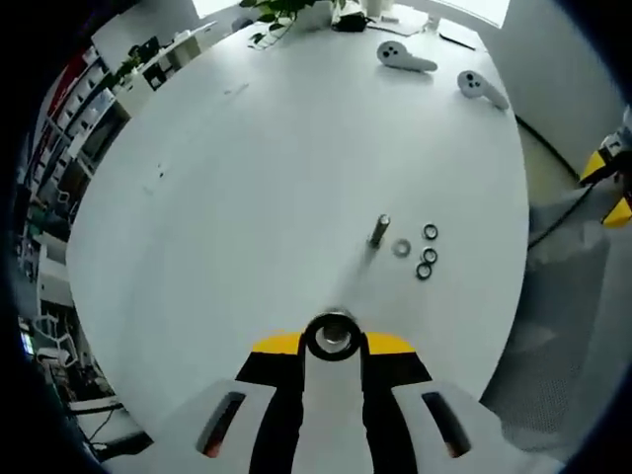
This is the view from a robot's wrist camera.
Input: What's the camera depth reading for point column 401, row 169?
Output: around 241 mm
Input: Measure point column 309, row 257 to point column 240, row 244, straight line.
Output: around 84 mm
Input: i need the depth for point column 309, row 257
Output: around 218 mm
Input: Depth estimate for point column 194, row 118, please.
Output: around 313 mm
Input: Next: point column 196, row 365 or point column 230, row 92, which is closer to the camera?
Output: point column 196, row 365
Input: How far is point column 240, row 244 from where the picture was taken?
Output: around 228 mm
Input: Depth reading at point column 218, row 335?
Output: around 200 mm
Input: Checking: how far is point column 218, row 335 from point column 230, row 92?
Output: around 455 mm
